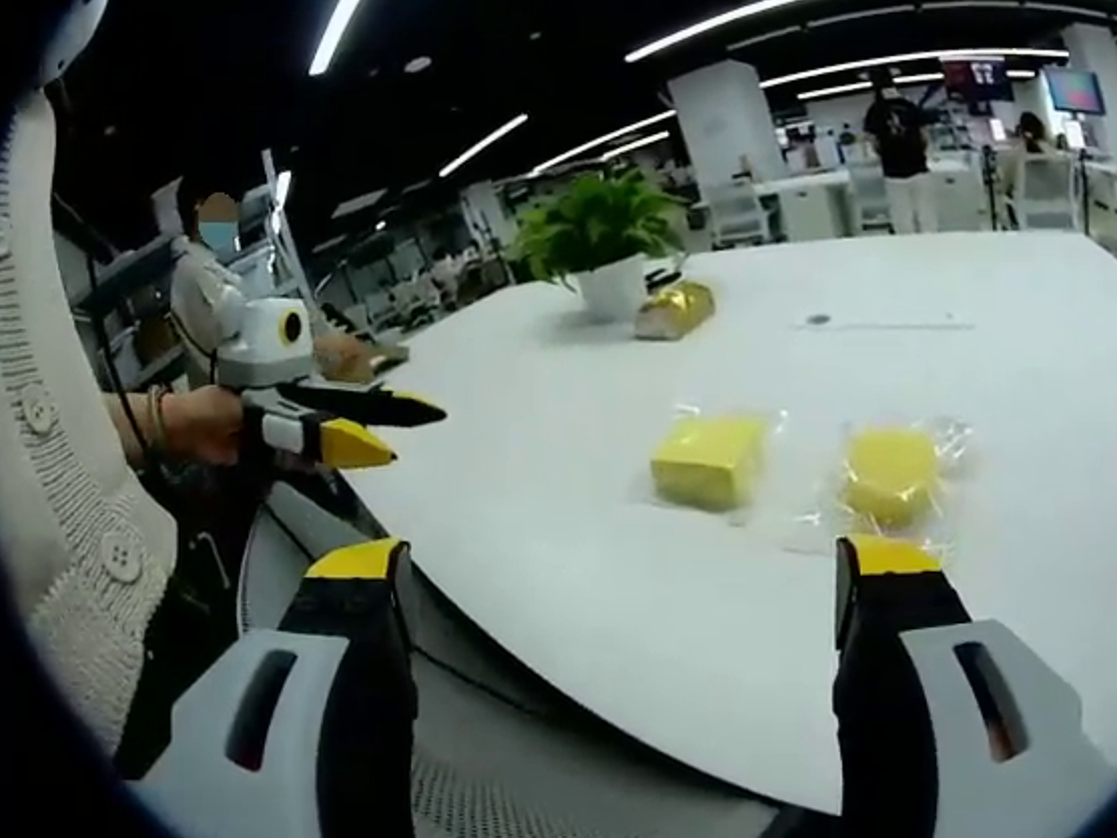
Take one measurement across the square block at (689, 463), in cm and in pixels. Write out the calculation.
Physical span ≈ 9.6 cm
Endpoints: (650, 463), (759, 463)
Span in pixels = 759 - 650 = 109 px
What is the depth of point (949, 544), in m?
0.21
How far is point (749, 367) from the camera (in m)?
0.55
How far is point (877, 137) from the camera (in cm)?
207.5
